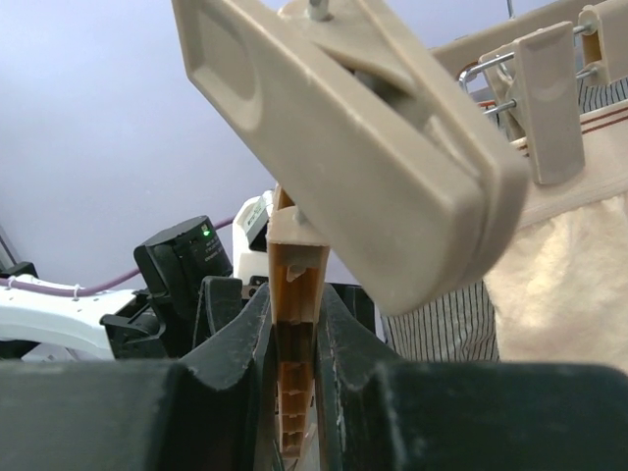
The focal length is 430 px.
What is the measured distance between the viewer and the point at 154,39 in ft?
2.099

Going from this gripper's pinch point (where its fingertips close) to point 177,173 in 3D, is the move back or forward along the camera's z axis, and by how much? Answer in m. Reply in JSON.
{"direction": "forward", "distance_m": 0.554}

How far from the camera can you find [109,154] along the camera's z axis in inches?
27.04

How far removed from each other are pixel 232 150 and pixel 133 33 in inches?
8.85

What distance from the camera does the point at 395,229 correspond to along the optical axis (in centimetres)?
6.7

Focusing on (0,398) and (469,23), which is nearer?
(0,398)

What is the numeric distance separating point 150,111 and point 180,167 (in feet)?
0.321

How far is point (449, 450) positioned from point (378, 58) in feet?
0.199

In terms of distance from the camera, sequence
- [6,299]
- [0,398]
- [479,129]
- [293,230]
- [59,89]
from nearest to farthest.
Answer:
[0,398] → [479,129] → [293,230] → [6,299] → [59,89]

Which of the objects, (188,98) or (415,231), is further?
(188,98)

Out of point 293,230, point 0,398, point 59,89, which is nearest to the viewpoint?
point 0,398

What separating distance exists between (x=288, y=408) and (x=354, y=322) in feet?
0.127

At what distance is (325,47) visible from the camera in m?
0.072

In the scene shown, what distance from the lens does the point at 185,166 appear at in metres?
0.700

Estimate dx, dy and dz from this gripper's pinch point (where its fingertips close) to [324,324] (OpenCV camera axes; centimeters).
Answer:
(0.9, 0.2, -4.6)

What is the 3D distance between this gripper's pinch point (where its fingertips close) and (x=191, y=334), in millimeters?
241

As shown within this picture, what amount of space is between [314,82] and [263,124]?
0.018 meters

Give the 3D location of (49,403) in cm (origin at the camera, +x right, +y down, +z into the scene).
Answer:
(-2.0, 1.3, 3.2)

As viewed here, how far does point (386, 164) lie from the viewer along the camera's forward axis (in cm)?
6.3

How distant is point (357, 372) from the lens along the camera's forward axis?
0.240 ft

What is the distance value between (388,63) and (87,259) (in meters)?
0.788

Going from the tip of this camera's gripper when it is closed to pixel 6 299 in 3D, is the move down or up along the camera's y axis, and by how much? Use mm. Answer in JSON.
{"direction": "down", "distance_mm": 46}

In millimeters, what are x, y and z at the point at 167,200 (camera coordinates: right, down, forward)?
(-249, -59, 715)

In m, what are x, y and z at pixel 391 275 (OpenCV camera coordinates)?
(0.013, 0.007, 0.072)

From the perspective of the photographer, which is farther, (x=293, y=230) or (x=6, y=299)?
(x=6, y=299)

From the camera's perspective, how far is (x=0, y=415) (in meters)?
0.031

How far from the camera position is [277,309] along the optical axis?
10.7 cm
